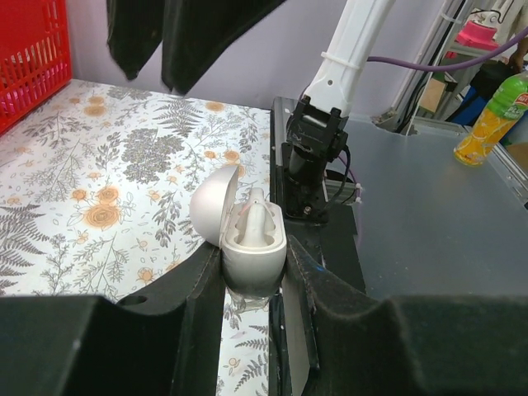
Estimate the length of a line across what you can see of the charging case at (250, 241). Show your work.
Real size ~ 4.7 cm
Opposite edges: (211, 174), (277, 286)
Apparent size = sqrt((277 - 211)**2 + (286 - 174)**2) = 130 px
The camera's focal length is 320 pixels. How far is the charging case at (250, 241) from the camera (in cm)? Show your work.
Distance from the camera = focal length * real size / apparent size = 320 * 4.7 / 130 = 11.6 cm
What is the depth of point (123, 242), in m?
0.418
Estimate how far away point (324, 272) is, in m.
0.098
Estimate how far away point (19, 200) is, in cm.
43.9
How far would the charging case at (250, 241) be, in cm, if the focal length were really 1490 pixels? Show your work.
Distance from the camera = focal length * real size / apparent size = 1490 * 4.7 / 130 = 53.9 cm
